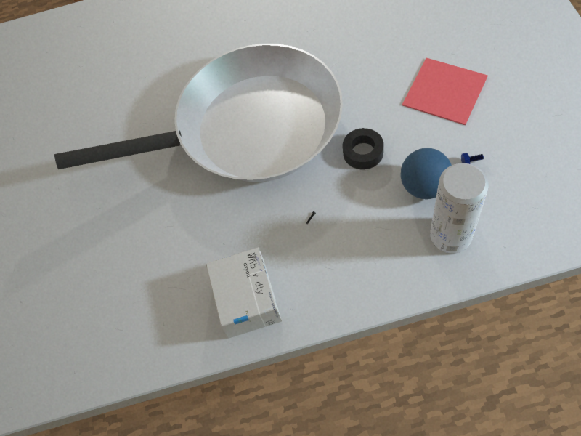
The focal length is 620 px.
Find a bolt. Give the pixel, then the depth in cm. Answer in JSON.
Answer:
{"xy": [470, 158], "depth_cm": 83.7}

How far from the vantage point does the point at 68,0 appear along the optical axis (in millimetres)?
2400

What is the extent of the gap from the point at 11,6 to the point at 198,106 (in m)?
1.885

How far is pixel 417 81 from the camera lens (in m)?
0.921

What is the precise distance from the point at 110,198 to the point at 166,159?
0.321ft

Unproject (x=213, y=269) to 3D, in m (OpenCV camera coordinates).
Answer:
(-0.095, 0.064, 0.765)

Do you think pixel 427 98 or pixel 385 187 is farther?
pixel 427 98

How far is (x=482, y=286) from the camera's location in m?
0.764

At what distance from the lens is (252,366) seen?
76.6 centimetres

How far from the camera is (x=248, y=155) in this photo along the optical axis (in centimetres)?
89.3

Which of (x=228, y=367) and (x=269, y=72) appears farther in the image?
(x=269, y=72)

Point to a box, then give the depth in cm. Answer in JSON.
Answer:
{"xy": [242, 293], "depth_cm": 74.6}

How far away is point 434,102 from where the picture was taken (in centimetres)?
90.0

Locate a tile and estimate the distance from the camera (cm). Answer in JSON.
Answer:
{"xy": [445, 91], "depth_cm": 90.7}

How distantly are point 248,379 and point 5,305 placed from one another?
89.2 centimetres

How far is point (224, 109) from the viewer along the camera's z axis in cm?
93.7

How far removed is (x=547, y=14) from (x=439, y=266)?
0.462 metres

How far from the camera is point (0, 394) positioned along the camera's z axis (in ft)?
2.529

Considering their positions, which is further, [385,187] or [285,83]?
[285,83]

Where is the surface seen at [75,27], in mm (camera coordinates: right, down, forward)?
(-369, -326, 1065)
